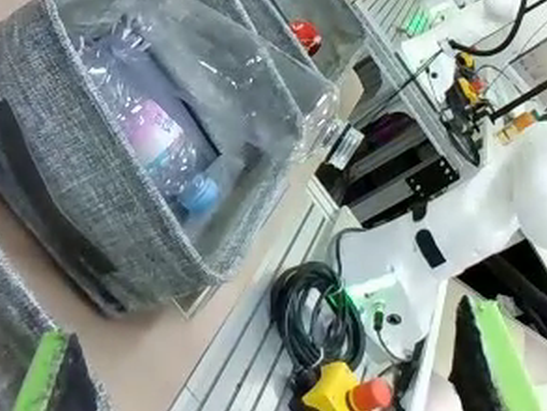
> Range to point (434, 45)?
204 centimeters, roughly.
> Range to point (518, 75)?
298 centimeters, roughly.
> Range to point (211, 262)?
46 centimeters, roughly.
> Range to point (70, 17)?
45 centimeters, roughly.
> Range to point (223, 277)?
43 centimeters, roughly.
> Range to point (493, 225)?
89 centimeters, roughly.
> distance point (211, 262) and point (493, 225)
Around 55 centimeters, point to point.
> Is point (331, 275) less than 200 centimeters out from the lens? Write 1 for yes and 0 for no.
1
